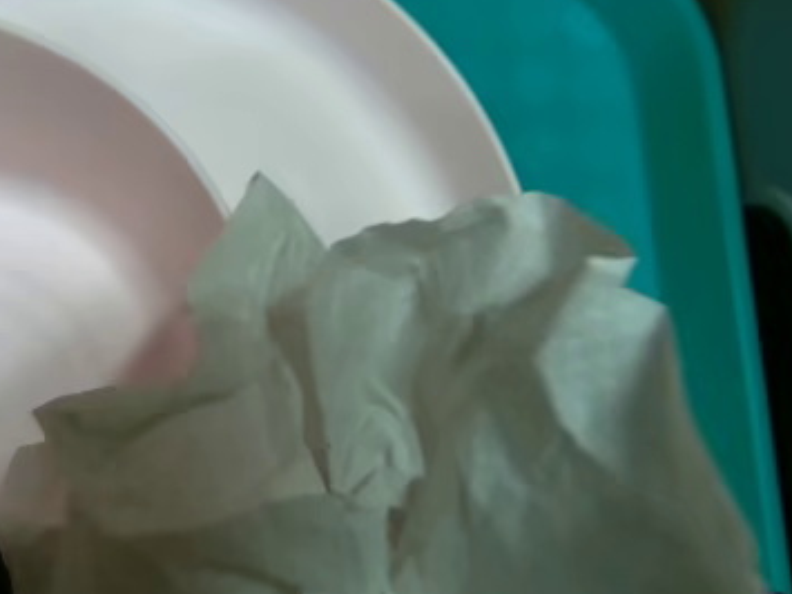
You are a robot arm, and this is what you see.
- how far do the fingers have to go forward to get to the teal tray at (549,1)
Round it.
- 14 centimetres
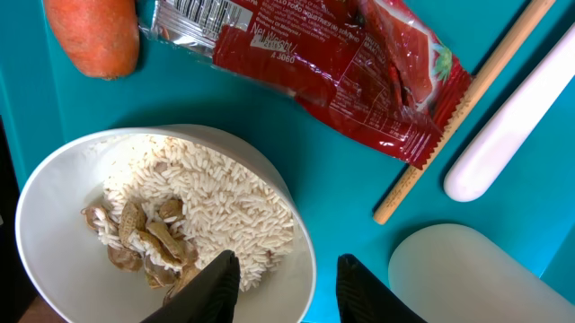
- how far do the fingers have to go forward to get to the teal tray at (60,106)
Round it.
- 7 centimetres
